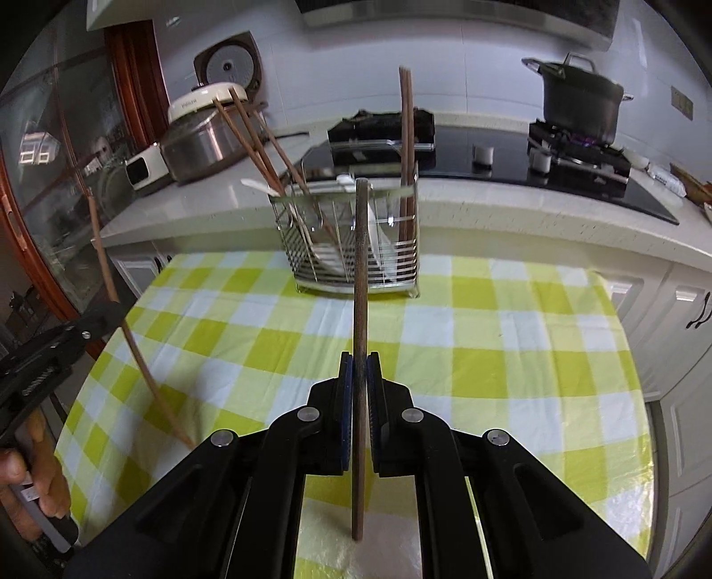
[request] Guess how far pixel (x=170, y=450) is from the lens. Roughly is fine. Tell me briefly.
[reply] The photo places pixel (x=170, y=450) at a depth of 21cm.
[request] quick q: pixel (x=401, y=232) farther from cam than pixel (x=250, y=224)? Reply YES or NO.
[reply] NO
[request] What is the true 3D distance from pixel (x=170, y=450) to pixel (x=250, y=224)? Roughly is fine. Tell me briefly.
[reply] Pixel (x=170, y=450) and pixel (x=250, y=224) are 34cm apart.
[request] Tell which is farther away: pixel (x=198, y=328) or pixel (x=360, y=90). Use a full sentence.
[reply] Of pixel (x=198, y=328) and pixel (x=360, y=90), the one with the larger depth is pixel (x=360, y=90).
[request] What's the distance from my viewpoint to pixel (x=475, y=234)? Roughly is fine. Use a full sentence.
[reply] Relative to the camera, pixel (x=475, y=234) sits at a depth of 34cm.
